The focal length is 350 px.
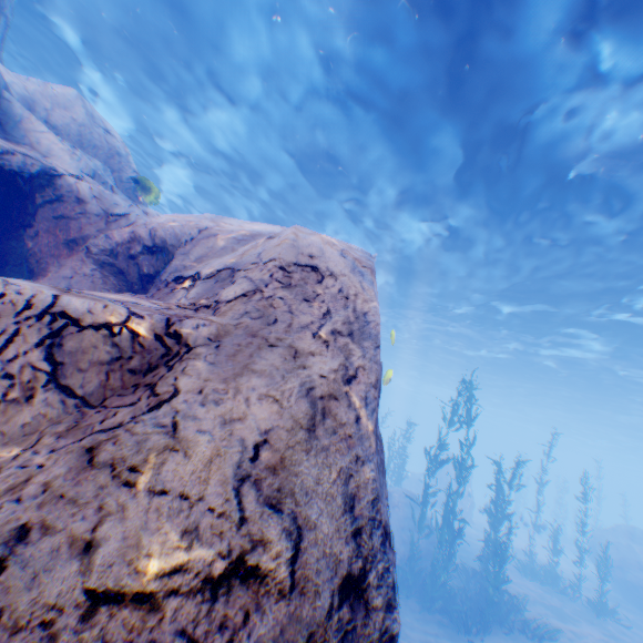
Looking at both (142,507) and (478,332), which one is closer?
(142,507)

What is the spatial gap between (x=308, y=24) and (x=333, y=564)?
11.1m

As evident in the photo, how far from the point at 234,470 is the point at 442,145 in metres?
11.7

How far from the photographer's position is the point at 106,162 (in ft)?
24.6

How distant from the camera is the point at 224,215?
20748 millimetres

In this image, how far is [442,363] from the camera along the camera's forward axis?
36.4m

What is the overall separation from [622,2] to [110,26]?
43.5 feet

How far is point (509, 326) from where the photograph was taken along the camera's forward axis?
22.0 metres

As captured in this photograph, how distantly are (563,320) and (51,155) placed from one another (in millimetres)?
22033

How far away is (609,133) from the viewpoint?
8696mm

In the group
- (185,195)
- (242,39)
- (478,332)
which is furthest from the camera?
(478,332)

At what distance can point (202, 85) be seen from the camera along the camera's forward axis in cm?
1179

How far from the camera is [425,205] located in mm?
13764

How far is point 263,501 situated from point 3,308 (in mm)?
1985

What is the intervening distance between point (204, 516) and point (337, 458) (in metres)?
0.77

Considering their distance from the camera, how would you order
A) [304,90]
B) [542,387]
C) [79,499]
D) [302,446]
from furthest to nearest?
1. [542,387]
2. [304,90]
3. [302,446]
4. [79,499]

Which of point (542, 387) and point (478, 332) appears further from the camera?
point (542, 387)

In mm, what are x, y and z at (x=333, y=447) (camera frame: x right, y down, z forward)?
(71, 742, 2126)

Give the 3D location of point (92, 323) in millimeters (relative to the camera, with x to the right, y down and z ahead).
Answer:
(-1510, 7, 2370)

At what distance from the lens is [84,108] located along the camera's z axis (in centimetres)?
750

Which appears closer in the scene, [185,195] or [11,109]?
[11,109]

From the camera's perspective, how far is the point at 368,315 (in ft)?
9.82

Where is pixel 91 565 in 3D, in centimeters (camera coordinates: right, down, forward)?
(-89, 94, 141)
